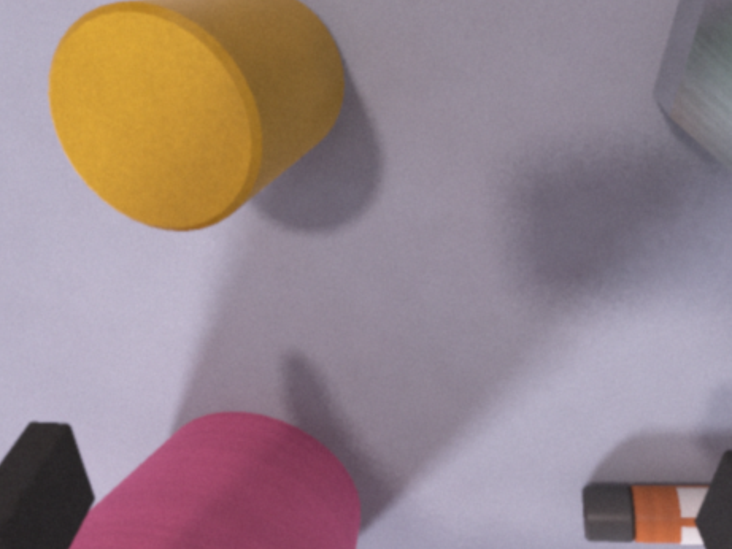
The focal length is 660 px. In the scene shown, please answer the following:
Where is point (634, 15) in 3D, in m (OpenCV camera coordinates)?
(0.048, -0.046, 0.116)

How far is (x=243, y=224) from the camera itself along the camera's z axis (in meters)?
0.153

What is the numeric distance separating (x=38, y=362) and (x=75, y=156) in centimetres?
10.6

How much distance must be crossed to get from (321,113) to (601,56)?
52 millimetres

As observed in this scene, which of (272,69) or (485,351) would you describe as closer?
(272,69)

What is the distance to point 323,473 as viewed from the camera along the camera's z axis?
0.551 feet

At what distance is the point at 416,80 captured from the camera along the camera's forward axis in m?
0.130

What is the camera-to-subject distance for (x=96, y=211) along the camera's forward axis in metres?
0.162

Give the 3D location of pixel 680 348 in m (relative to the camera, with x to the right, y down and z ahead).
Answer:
(0.070, 0.016, 0.140)

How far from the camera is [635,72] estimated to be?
120 mm

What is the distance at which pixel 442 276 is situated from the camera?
5.78 inches

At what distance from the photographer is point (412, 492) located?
177 millimetres

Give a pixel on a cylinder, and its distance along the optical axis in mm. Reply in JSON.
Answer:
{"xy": [192, 100], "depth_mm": 94}

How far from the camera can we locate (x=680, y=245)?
0.428 ft

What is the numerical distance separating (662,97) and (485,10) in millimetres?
36
